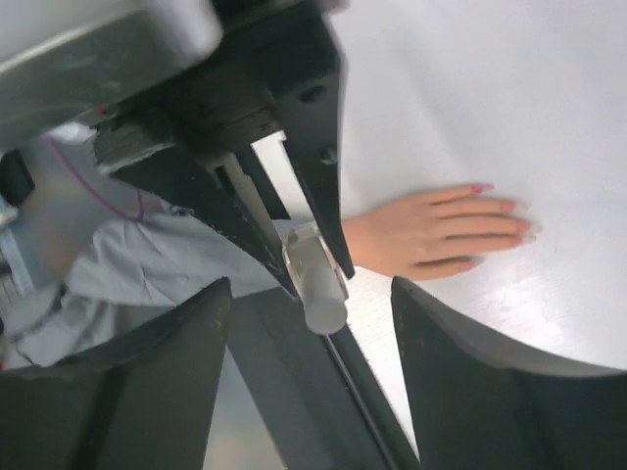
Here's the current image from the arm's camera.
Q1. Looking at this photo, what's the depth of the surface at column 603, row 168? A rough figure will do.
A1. From where the picture was taken, the surface at column 603, row 168 is about 337 millimeters away.

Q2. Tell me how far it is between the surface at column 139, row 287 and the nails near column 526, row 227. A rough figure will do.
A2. The nails near column 526, row 227 lies at a distance from the surface at column 139, row 287 of about 450 millimeters.

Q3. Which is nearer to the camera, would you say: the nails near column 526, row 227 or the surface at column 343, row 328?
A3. Between the nails near column 526, row 227 and the surface at column 343, row 328, the one more in the foreground is the nails near column 526, row 227.

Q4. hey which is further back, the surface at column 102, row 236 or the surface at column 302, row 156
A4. Seen from the camera, of the surface at column 102, row 236 and the surface at column 302, row 156 the further one is the surface at column 102, row 236.

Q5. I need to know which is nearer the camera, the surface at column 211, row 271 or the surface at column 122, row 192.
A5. Measured from the camera, the closer of the surface at column 211, row 271 and the surface at column 122, row 192 is the surface at column 211, row 271.

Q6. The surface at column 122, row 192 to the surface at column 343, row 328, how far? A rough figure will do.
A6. Taking depth into account, the surface at column 122, row 192 and the surface at column 343, row 328 are 378 millimeters apart.

